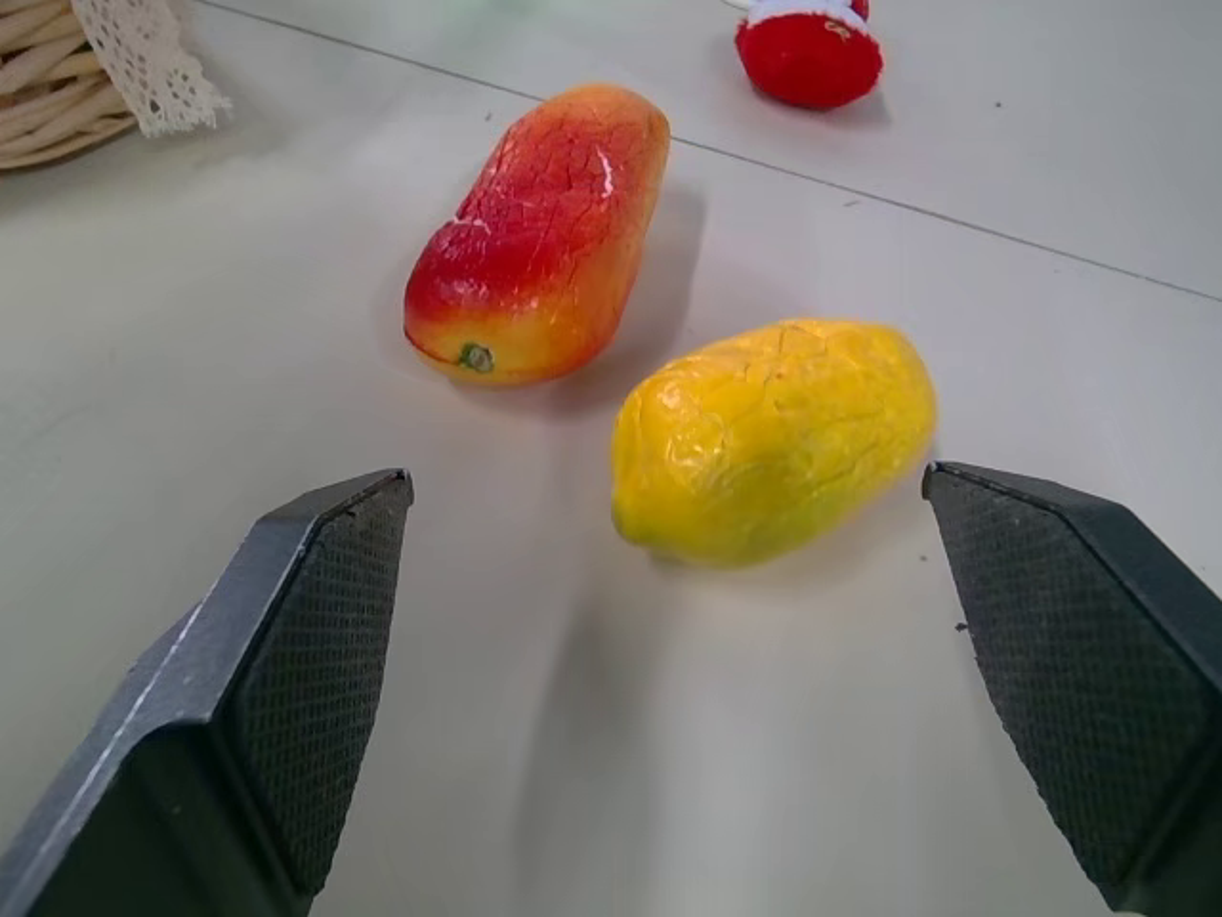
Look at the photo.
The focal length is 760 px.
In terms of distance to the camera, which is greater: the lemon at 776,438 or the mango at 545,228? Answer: the mango
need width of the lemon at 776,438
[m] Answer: about 0.047 meters
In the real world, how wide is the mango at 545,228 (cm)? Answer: about 4.9 centimeters
